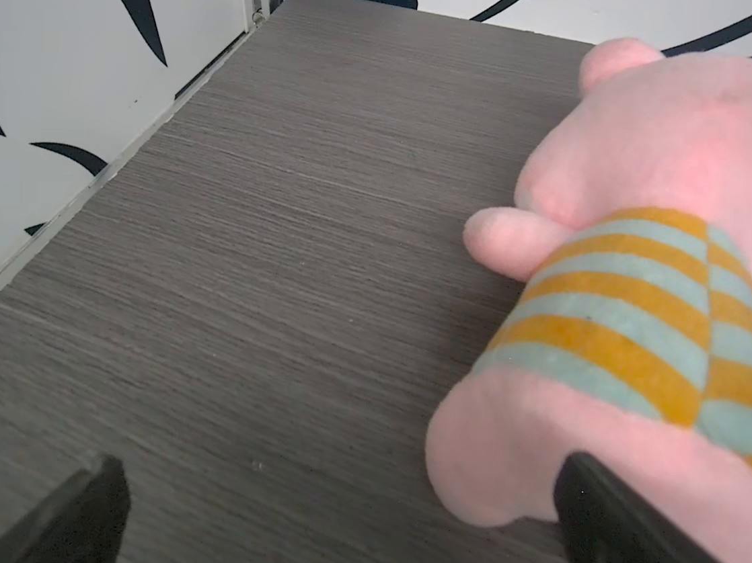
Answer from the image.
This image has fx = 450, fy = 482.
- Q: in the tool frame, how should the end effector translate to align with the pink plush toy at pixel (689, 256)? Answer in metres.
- 0.10 metres right / 0.02 metres up
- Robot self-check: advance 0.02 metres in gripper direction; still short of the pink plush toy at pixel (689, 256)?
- yep
